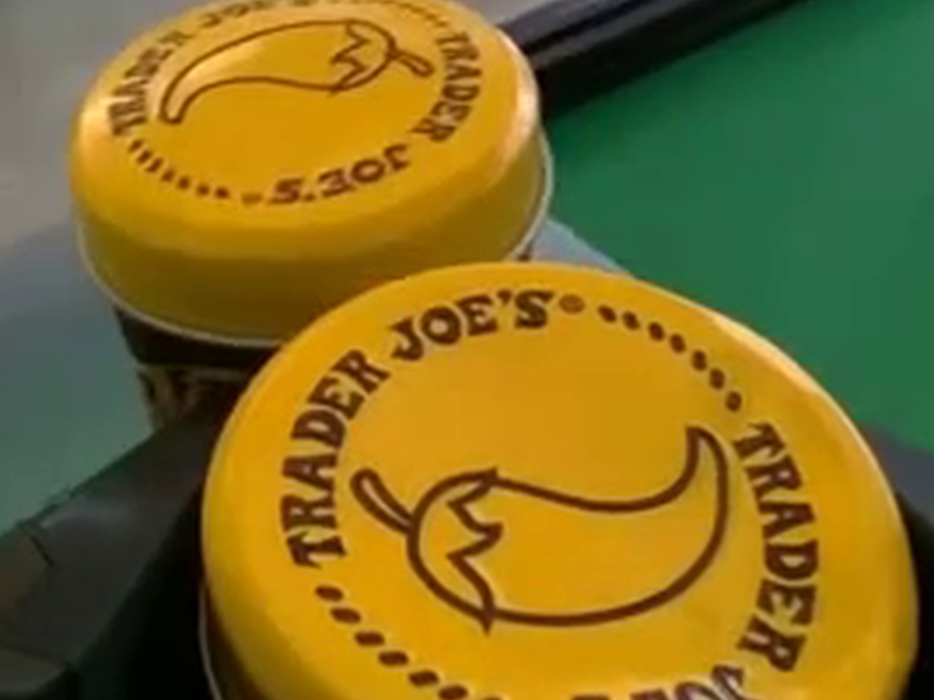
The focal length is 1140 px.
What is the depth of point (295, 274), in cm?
9.8
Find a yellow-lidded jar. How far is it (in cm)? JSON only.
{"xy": [554, 544], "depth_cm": 7.3}
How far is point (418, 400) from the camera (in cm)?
8.1
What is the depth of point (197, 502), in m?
0.080
